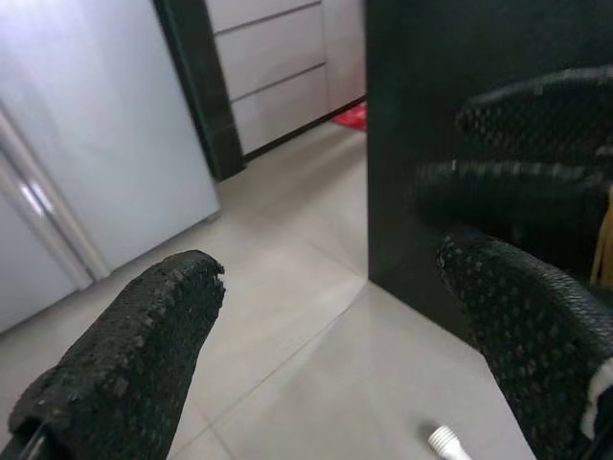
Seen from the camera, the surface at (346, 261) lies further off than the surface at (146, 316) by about 0.99 m.
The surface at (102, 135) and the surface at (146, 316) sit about 0.99 m from each other.
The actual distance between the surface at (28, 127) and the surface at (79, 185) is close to 0.16 m.
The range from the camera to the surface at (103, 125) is 0.91 m.
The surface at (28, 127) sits 0.81 m from the camera.
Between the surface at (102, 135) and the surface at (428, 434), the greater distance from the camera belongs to the surface at (102, 135).
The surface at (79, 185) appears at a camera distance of 0.92 m.
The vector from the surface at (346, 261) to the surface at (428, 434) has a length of 0.47 m.
